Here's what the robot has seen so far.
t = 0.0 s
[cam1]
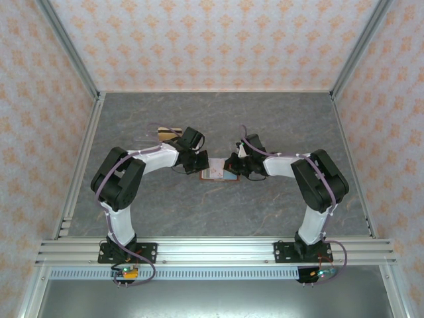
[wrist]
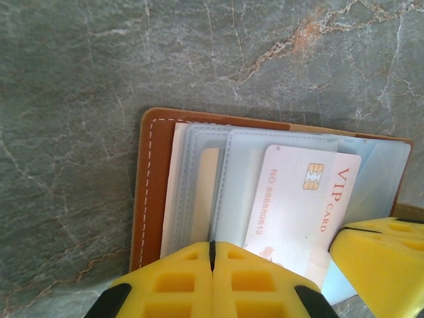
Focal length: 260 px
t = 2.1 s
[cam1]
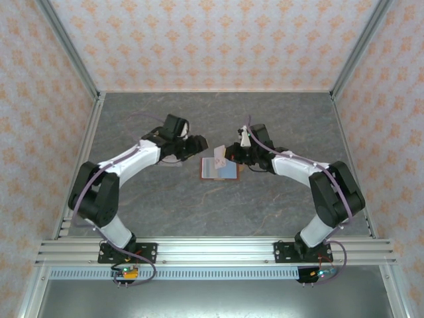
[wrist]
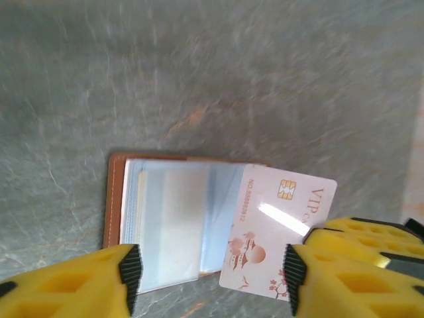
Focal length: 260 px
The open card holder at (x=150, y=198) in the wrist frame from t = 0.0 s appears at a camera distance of 3.3 inches.
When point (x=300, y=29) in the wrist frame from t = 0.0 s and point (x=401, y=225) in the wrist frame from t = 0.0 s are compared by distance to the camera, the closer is point (x=300, y=29) in the wrist frame from t = 0.0 s.
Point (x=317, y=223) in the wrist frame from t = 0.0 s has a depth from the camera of 4.6 inches.
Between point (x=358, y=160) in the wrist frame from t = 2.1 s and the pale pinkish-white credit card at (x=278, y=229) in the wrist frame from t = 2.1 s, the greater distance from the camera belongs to point (x=358, y=160) in the wrist frame from t = 2.1 s.
